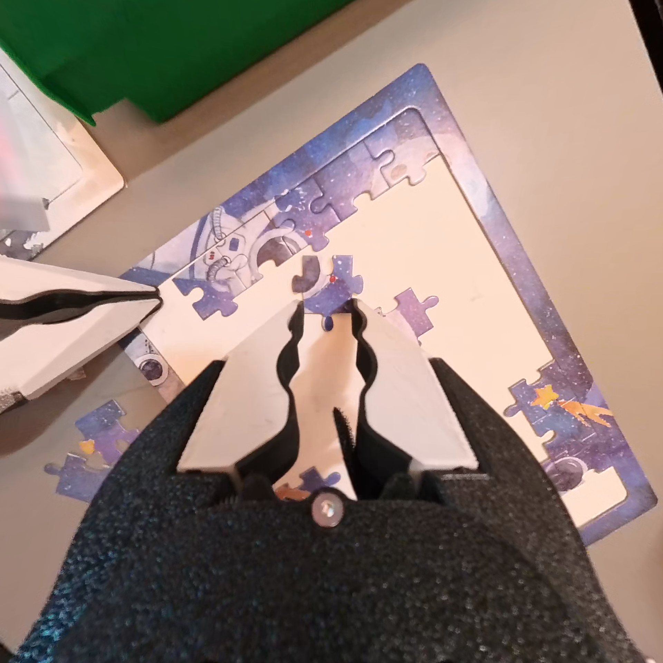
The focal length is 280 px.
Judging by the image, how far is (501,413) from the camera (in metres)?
0.170

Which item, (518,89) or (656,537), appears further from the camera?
(656,537)

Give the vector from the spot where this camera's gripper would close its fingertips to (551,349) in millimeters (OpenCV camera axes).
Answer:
(131, 26, 13)

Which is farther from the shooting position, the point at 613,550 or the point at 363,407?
the point at 613,550

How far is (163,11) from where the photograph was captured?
93mm

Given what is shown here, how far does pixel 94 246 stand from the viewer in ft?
0.484

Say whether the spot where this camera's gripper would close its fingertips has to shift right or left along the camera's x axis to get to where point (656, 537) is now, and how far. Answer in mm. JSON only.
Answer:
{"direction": "right", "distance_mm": 218}

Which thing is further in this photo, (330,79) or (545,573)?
(330,79)

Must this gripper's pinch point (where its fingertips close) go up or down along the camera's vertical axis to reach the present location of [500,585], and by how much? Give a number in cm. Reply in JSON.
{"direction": "down", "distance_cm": 5.4}

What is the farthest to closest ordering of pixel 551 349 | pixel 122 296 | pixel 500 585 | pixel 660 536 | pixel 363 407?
pixel 660 536 → pixel 551 349 → pixel 122 296 → pixel 363 407 → pixel 500 585

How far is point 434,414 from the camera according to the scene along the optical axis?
0.075 meters

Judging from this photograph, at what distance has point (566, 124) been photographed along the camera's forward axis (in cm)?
14.7

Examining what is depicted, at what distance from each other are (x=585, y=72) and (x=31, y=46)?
234 millimetres

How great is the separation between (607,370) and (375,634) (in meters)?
0.207

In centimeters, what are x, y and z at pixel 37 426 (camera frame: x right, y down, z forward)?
(-16.8, 5.5, 15.9)

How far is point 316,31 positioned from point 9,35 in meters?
0.121

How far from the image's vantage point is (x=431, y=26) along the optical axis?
13.9cm

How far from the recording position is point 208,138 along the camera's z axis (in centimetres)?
14.2

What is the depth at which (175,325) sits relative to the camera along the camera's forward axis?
0.155 meters

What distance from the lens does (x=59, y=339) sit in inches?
4.39

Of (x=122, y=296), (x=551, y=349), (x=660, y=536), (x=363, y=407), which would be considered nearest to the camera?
(x=363, y=407)

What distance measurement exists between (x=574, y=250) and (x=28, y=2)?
236mm

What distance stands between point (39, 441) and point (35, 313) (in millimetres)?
94

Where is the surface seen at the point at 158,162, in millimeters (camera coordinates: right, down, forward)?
(-89, -87, 143)

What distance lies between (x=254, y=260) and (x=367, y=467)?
0.119 meters

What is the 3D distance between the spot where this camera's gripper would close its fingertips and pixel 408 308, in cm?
4.5

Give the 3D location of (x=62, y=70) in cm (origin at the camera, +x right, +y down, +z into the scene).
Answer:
(-8.9, -8.6, 9.2)
